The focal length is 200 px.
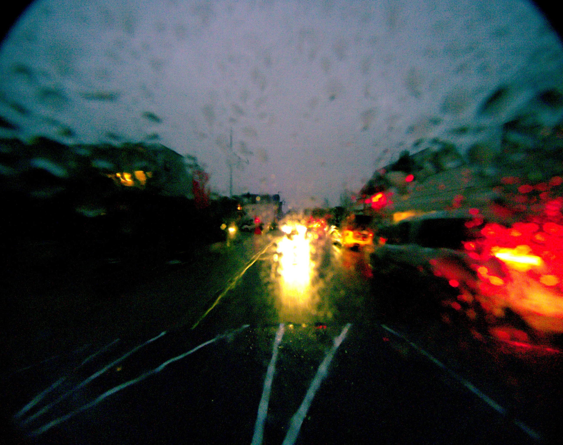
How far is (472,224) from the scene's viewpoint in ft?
9.67

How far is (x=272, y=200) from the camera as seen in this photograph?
48676 millimetres

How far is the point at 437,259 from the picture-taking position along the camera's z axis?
3372 mm

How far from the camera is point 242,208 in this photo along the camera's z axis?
160 ft

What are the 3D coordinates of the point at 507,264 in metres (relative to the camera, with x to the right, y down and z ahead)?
(2.73, 0.49, 2.41)

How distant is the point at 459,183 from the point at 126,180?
1964cm

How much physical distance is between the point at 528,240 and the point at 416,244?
5.40 feet

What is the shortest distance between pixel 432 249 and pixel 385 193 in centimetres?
1912

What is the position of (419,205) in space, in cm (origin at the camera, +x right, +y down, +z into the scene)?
(965, -138, 1390)

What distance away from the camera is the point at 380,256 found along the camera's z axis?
515cm

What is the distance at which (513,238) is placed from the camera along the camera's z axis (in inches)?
94.9

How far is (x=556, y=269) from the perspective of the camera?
7.47ft

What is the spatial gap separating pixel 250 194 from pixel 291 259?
44605 millimetres

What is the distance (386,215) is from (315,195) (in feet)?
92.3

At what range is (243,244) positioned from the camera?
49.2 feet

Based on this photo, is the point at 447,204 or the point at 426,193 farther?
the point at 426,193

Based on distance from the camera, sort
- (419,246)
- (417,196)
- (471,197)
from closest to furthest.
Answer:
(419,246)
(471,197)
(417,196)

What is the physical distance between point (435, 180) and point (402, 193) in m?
4.19

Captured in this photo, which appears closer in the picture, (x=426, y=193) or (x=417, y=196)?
(x=426, y=193)

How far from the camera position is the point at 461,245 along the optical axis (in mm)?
3200

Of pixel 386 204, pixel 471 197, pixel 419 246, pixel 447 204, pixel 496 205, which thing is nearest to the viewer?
pixel 419 246

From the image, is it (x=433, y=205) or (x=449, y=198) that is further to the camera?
(x=433, y=205)

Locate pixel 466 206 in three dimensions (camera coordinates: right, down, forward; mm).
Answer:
(10001, -999, 10739)
